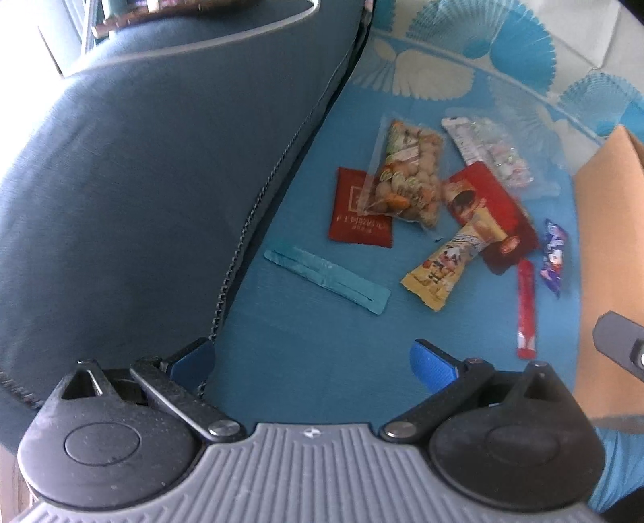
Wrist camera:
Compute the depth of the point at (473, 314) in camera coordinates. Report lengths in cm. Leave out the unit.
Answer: 24.6
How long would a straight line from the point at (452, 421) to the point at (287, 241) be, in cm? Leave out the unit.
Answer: 22.4
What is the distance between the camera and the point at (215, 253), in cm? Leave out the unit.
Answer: 19.5
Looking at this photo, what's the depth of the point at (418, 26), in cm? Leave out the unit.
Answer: 35.5
